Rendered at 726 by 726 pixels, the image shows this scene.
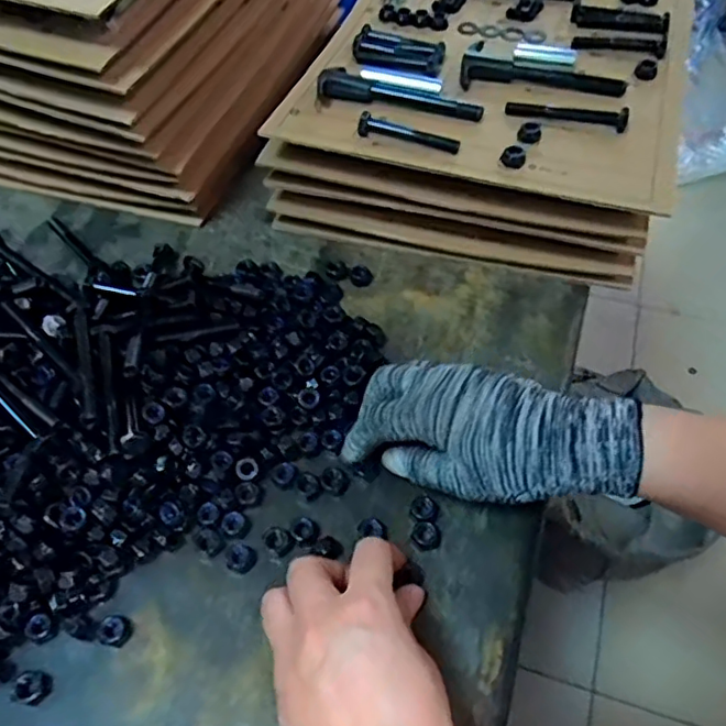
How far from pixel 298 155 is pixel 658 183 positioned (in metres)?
0.262

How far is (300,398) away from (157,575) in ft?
0.464

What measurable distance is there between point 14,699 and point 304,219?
1.277 feet

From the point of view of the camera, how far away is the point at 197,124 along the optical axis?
1.770 ft

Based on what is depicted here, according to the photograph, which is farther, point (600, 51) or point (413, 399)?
point (600, 51)

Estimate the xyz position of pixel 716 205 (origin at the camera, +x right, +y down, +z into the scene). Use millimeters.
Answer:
(845, -377, 1553)

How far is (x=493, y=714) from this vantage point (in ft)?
1.125

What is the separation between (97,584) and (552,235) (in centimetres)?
38.9

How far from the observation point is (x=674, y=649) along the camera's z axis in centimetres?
102.1

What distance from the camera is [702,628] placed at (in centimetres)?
99.8

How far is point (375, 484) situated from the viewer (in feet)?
1.385

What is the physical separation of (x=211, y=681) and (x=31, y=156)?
0.472m

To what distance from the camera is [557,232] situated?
48.3 centimetres

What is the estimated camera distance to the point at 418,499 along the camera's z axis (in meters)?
0.403

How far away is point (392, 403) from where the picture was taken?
1.278ft

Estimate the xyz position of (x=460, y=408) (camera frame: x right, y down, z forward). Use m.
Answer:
(0.054, 0.025, 0.358)

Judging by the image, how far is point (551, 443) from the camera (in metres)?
0.341

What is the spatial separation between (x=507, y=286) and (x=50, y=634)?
0.394 m

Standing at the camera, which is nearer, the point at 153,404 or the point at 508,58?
the point at 153,404

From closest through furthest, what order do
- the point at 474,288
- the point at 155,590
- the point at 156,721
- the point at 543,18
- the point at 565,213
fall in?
1. the point at 156,721
2. the point at 155,590
3. the point at 565,213
4. the point at 474,288
5. the point at 543,18

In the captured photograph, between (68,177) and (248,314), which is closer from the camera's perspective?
(248,314)

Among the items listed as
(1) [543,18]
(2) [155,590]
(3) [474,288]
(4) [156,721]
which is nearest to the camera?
(4) [156,721]

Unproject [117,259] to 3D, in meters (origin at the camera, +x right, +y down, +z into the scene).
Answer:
(-0.213, -0.090, 0.562)
